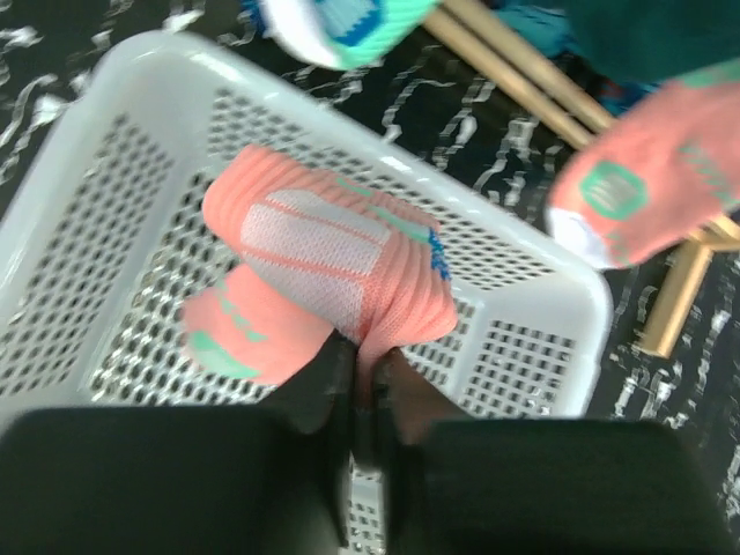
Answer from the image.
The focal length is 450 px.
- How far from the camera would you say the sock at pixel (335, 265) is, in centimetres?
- About 10.9 cm
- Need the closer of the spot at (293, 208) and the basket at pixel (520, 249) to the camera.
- The spot at (293, 208)
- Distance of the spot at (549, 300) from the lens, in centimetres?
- About 34.0 cm
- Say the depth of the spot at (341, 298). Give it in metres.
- About 0.111 m
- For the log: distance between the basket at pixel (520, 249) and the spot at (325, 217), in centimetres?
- About 22.4 cm
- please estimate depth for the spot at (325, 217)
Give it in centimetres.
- About 11.1 cm
